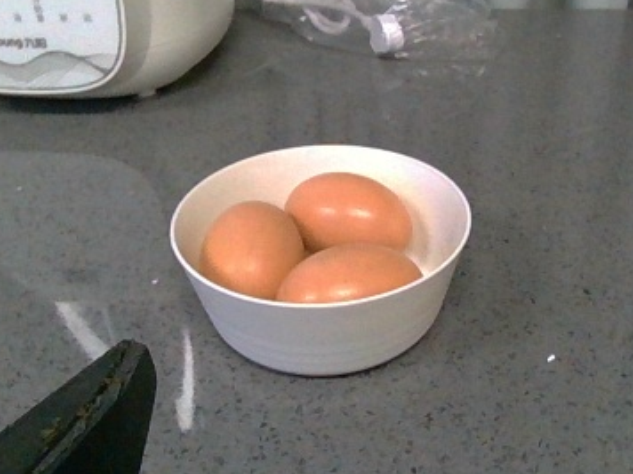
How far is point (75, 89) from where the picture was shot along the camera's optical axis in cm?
47.3

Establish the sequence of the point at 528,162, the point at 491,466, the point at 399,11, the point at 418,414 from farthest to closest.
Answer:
the point at 399,11 > the point at 528,162 > the point at 418,414 > the point at 491,466

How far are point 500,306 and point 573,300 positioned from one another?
3.2cm

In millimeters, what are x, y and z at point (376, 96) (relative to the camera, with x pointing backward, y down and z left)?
(-506, -102, -43)

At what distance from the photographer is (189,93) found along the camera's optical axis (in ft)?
1.724

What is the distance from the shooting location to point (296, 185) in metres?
0.327

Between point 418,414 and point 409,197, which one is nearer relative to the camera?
point 418,414

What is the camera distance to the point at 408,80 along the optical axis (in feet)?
1.736

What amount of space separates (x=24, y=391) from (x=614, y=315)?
0.237 meters

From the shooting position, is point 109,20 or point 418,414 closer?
point 418,414

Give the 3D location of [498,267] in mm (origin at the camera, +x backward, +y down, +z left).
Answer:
(-325, 14, -85)

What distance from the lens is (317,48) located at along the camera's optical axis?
1.967 ft

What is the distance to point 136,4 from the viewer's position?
0.450 metres

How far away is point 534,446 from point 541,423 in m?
0.011

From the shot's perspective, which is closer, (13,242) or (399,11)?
(13,242)

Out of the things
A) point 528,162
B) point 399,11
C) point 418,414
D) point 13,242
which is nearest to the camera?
point 418,414

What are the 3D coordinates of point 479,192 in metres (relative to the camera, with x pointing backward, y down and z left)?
(-0.383, -0.025, -0.090)

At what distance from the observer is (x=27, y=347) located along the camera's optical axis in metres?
0.300

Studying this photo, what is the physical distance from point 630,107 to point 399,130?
0.540 feet

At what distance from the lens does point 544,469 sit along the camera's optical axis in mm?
231

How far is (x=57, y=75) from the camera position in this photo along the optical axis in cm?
46.9

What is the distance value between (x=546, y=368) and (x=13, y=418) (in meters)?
0.198

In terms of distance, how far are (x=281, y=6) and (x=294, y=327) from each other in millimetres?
473
